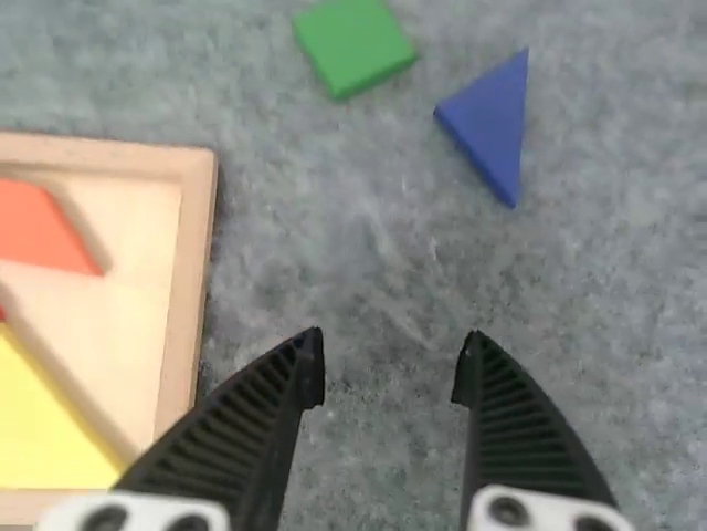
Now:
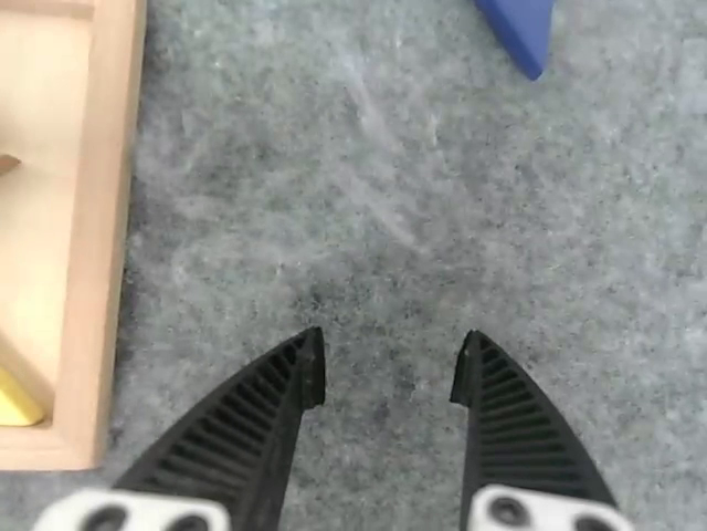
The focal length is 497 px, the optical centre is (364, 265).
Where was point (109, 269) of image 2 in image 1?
[192, 368]
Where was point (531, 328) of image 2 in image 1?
hidden
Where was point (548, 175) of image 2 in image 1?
[526, 280]
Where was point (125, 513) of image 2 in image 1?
on the gripper
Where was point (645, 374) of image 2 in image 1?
[618, 440]
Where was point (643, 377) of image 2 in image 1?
[617, 443]
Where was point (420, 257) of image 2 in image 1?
[427, 349]
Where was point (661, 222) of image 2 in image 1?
[622, 314]
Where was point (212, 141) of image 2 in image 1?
[266, 266]
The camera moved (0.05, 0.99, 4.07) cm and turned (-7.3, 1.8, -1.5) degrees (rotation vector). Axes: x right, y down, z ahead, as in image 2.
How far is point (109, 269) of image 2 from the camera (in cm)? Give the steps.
Match in image 1: (192, 368)
Lens distortion: small
Without the rotation = (192, 368) rotated by (7.3, -1.8, 1.5) degrees = (176, 299)
Disparity in x = 176 - 109 = 67 px
Pixels from centre = 176 - 364 = -188 px
Depth = (focal length × move right - pixels from centre × move ahead) / disparity = (497 × 0.05 - (-188) × 4.07) / 67 = (24.85 - (-765.16)) / 67 = 790.01 / 67 = 11.8 cm
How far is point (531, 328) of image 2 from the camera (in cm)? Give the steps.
Match in image 1: hidden, so can't triangulate
Estimated depth ≈ 14.5 cm
